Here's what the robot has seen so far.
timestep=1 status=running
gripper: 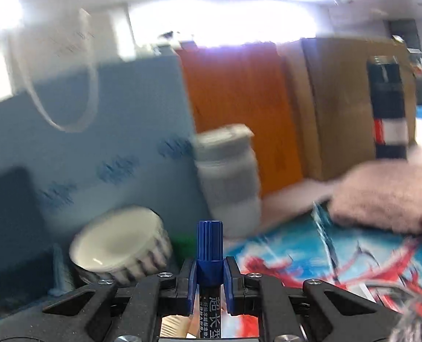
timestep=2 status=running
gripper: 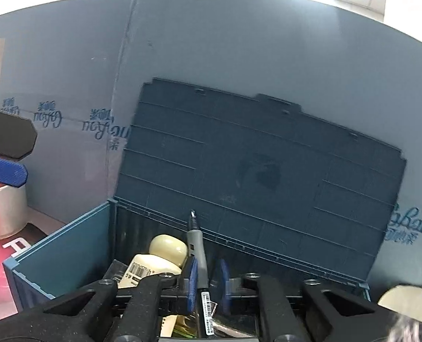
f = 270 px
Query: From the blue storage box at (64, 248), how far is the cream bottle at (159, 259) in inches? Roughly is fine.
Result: about 3 inches
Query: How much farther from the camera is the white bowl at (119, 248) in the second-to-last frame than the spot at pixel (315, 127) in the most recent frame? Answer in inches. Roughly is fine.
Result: 4 inches
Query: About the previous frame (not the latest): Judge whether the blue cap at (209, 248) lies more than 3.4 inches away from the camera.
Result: yep
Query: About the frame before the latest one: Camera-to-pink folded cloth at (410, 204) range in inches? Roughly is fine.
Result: about 11 inches
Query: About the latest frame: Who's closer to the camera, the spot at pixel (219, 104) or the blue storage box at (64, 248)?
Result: the blue storage box at (64, 248)
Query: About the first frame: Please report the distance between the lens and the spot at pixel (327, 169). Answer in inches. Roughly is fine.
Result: about 19 inches
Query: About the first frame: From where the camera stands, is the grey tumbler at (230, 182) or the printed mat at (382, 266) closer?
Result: the printed mat
